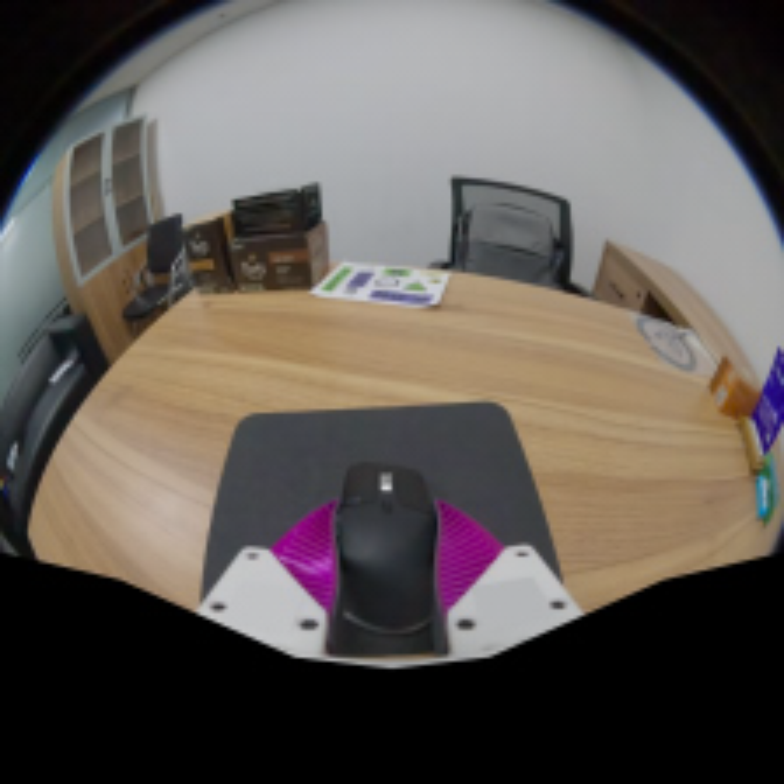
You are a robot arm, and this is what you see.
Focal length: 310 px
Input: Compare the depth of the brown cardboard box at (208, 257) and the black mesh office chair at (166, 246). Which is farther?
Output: black mesh office chair
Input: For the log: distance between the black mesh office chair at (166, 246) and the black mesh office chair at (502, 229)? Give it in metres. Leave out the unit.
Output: 2.072
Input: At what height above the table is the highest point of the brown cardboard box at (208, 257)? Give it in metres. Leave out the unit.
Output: 0.133
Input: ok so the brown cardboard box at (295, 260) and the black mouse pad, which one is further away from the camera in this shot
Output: brown cardboard box
